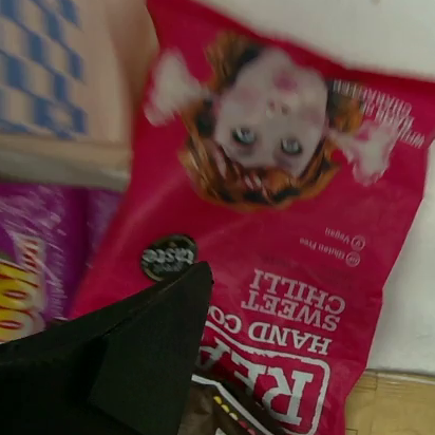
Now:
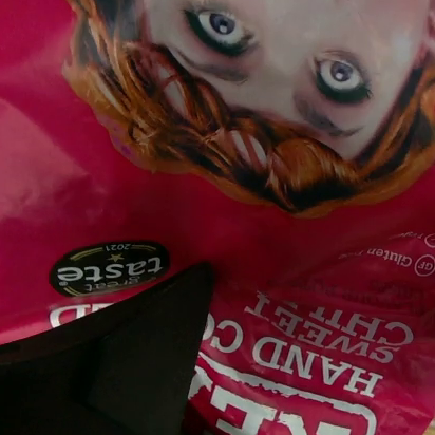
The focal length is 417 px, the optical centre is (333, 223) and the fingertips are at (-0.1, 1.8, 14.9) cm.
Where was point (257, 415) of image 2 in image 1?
[254, 370]
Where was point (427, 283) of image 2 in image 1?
[353, 270]
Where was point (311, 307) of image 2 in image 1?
[285, 288]
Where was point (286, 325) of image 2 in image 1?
[270, 306]
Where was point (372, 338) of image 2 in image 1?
[321, 306]
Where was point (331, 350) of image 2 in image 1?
[298, 321]
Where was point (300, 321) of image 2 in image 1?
[278, 301]
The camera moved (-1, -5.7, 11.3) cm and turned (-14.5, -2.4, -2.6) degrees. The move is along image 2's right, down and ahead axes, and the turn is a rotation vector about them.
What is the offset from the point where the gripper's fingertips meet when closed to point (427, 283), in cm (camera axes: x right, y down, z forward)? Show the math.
Match in image 1: (353, 270)
Lens distortion: small
With the camera's turn undone = (353, 270) rotated by (14.5, 2.4, 2.6) degrees = (371, 165)
Disparity in y = 165 - 283 = -118 px
Pixels from centre = 165 - 223 = -58 px
Depth = (focal length * move down - pixels from centre * move ahead) / disparity = (417 * (-5.7) - (-58) * 11.3) / (-118) = (-2376.9 - (-655.4)) / (-118) = -1721.5 / (-118) = 14.6 cm
Right of the camera = (x - centre x) * depth / focal length = (427 - 333) * 14.6 / 417 = 3.3 cm
Down from the camera = (y - centre y) * depth / focal length = (283 - 223) * 14.6 / 417 = 2.1 cm
Offset = (right, down, depth) - fingertips = (3.3, 2.1, 14.6) - (-0.1, 1.8, 14.9) = (3.4, 0.3, -0.3) cm
Between the fingers? maybe
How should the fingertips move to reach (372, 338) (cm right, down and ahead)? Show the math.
Match in image 1: (321, 306)
Lens distortion: small
With the camera's turn undone = (321, 306) rotated by (14.5, 2.4, 2.6) degrees = (337, 199)
Disparity in y = 199 - 338 = -139 px
Pixels from centre = 199 - 223 = -24 px
Depth = (focal length * move down - pixels from centre * move ahead) / disparity = (417 * (-5.7) - (-24) * 11.3) / (-139) = (-2376.9 - (-271.2)) / (-139) = -2105.7 / (-139) = 15.1 cm
Right of the camera = (x - centre x) * depth / focal length = (372 - 333) * 15.1 / 417 = 1.4 cm
Down from the camera = (y - centre y) * depth / focal length = (338 - 223) * 15.1 / 417 = 4.2 cm
Offset = (right, down, depth) - fingertips = (1.4, 4.2, 15.1) - (-0.1, 1.8, 14.9) = (1.5, 2.4, 0.2) cm
Between the fingers? maybe
